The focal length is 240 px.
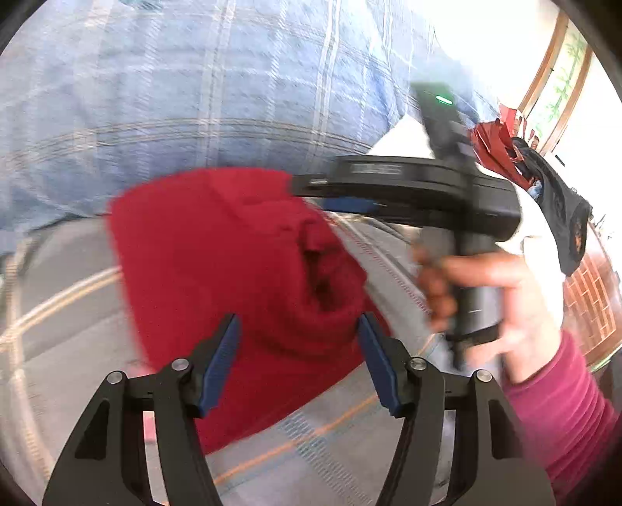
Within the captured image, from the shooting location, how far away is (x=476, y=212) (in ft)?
0.33

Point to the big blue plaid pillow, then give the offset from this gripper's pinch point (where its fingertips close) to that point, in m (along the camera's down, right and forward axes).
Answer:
(194, 85), offset (-0.215, -0.112, 0.060)

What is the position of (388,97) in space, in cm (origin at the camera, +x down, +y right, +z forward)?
(-26.2, 14.7, 31.6)

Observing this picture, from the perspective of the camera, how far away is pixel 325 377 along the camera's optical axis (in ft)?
0.55

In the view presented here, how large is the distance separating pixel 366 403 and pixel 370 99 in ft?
1.29

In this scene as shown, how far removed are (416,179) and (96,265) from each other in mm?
269

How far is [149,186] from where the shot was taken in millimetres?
213

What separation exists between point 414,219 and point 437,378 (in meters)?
0.10

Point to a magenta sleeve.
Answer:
(556,412)

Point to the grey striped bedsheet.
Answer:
[66, 322]

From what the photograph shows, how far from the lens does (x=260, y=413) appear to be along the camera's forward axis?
0.14 meters

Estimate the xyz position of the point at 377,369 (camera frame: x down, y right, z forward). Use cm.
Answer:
(4.5, 3.1, 8.3)

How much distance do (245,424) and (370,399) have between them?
102mm

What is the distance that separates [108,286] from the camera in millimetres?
163

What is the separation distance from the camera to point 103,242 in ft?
0.62

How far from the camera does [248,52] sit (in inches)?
7.80

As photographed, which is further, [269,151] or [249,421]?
[269,151]

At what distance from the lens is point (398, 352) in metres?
0.08

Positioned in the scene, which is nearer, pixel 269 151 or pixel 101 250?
pixel 101 250

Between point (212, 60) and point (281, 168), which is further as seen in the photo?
point (281, 168)
